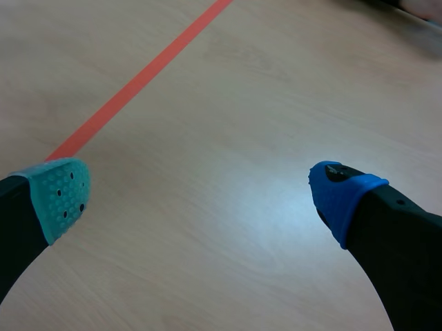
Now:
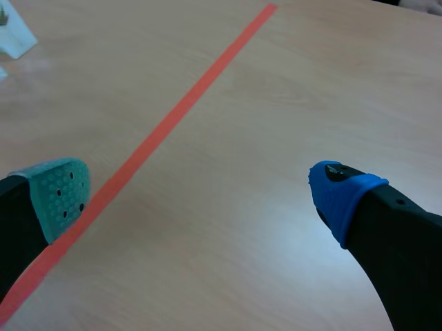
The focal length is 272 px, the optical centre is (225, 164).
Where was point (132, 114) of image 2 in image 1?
[106, 65]
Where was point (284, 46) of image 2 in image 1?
[261, 17]
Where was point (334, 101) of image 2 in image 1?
[300, 75]
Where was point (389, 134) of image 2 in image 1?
[342, 111]
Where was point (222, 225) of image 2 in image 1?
[188, 176]
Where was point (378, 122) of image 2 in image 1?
[334, 99]
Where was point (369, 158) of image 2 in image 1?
[322, 130]
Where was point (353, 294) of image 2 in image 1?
[295, 239]
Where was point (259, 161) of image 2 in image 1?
[226, 123]
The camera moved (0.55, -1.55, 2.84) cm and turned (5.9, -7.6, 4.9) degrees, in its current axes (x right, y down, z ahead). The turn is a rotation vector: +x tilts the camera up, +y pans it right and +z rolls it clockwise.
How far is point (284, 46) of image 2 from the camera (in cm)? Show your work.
In image 1: (261, 17)
Lens distortion: small
Corrected for the turn = (261, 17) rotated by (-5.9, 7.6, -4.9) degrees = (284, 45)
Parallax in y = 45 - 46 = -1 px, too small to triangulate
Depth by eye ~ 42.5 cm
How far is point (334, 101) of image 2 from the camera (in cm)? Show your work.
In image 1: (300, 75)
Lens distortion: small
Corrected for the turn = (300, 75) rotated by (-5.9, 7.6, -4.9) degrees = (331, 94)
Parallax in y = 94 - 101 = -7 px, too small to triangulate
Depth by eye ~ 36.0 cm
